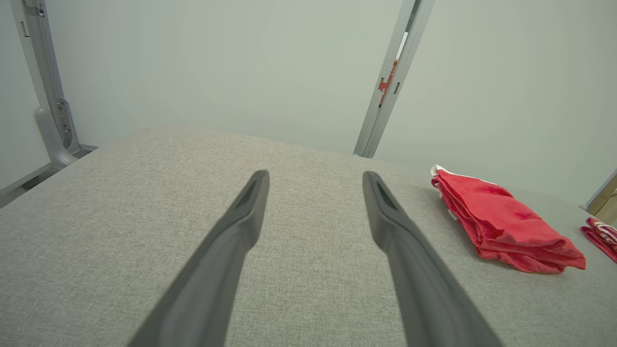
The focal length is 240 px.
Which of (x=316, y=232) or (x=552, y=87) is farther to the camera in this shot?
(x=552, y=87)

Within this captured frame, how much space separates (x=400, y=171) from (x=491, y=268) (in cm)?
22.6

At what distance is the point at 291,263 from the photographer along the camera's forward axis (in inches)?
9.05

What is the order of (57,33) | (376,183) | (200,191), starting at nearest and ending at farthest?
(376,183)
(200,191)
(57,33)

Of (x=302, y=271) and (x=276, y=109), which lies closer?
(x=302, y=271)

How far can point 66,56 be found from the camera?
2.218ft

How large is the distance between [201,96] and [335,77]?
1.387ft

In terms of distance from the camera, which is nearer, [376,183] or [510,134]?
[376,183]

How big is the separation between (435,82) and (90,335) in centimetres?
85.4

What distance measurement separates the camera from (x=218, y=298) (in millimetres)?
61

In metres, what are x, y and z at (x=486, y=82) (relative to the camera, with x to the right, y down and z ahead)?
(0.545, -0.253, 0.700)

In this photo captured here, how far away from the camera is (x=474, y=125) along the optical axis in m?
0.77

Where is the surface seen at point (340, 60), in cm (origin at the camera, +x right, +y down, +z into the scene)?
(9.3, -30.3, 67.9)

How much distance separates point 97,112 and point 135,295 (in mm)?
863

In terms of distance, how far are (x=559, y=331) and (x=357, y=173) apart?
0.30 metres

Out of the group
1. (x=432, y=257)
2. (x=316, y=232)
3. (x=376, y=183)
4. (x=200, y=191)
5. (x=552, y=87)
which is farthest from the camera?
(x=552, y=87)

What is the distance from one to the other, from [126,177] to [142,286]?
168mm

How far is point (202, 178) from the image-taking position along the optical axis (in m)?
0.32

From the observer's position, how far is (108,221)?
232 mm

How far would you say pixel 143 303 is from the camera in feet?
0.58

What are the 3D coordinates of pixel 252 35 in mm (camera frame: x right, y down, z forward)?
(-154, -360, 650)

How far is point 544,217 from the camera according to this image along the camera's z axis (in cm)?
42.5

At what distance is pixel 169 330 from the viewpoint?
50mm
